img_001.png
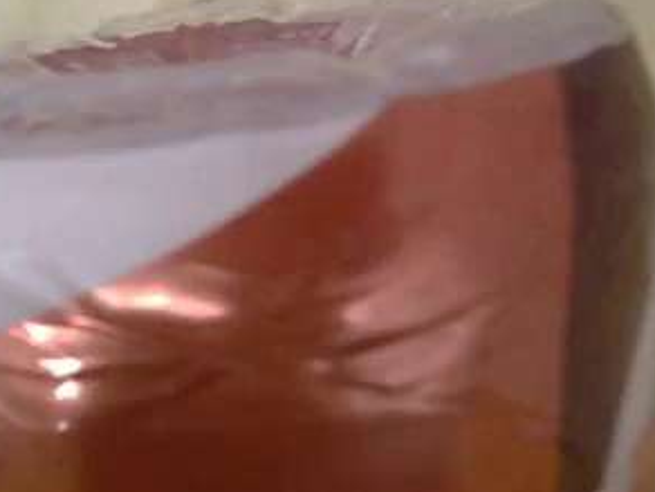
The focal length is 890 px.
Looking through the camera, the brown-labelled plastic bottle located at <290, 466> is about 6.1 centimetres away.
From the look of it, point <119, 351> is 6.0 centimetres from the camera.
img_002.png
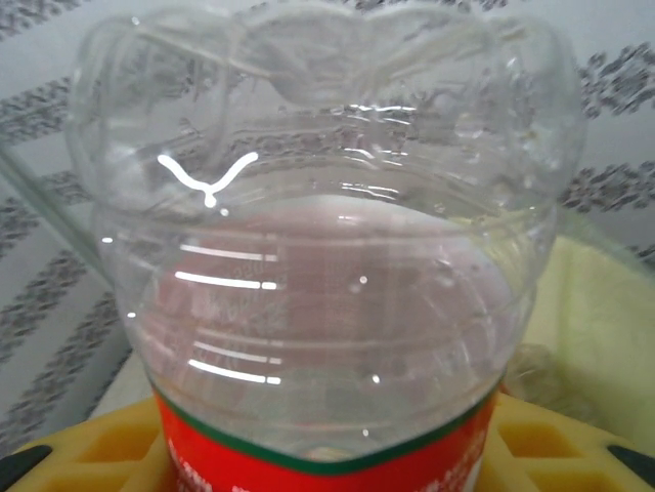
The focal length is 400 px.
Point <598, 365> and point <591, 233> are 12.9 centimetres apart.
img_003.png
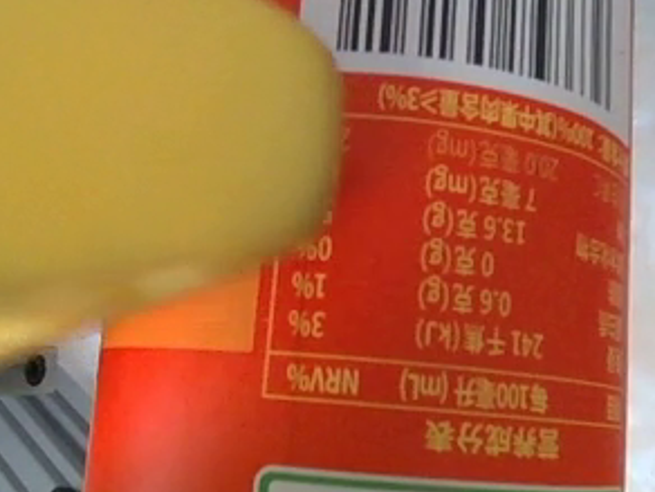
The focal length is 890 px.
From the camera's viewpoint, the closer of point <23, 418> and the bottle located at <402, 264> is the bottle located at <402, 264>.
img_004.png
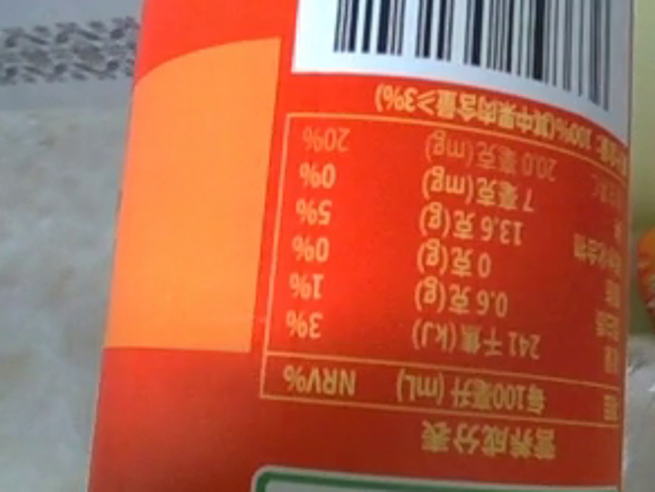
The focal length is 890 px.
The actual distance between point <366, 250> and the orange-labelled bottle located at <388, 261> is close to 0.2 centimetres.
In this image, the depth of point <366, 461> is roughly 7.0 centimetres.
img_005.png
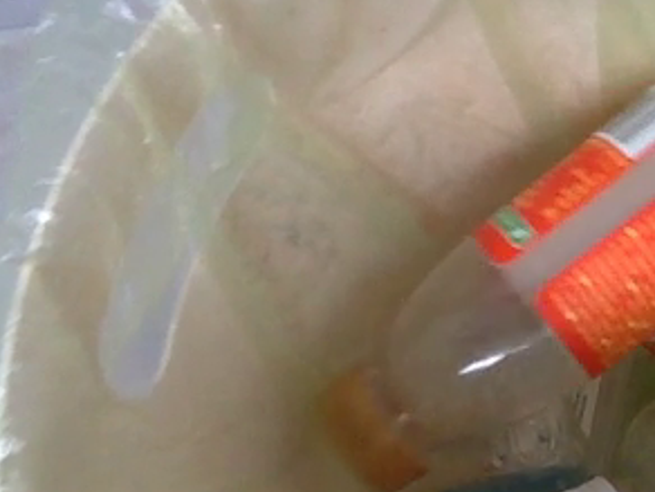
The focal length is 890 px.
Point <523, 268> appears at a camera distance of 24.5 centimetres.
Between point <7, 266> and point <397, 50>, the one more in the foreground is point <7, 266>.
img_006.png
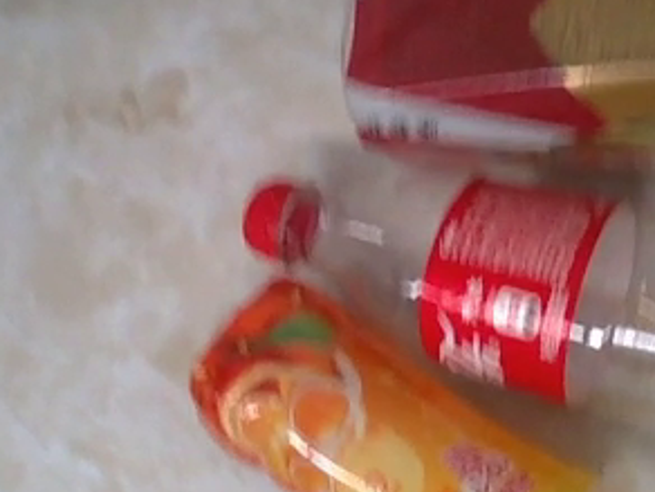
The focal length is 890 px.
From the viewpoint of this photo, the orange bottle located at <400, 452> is 25.7 centimetres away.
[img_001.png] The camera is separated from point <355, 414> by 6.1 centimetres.
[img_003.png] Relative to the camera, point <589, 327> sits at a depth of 8.1 centimetres.
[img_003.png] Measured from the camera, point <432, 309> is 7.4 centimetres away.
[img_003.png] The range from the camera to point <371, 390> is 7.2 centimetres.
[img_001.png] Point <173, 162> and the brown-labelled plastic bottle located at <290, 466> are 2.2 centimetres apart.
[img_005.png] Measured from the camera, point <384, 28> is 23.8 centimetres away.
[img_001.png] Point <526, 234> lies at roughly 6.3 centimetres from the camera.
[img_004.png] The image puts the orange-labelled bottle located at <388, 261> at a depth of 7.3 centimetres.
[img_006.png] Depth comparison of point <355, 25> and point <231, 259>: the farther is point <231, 259>.
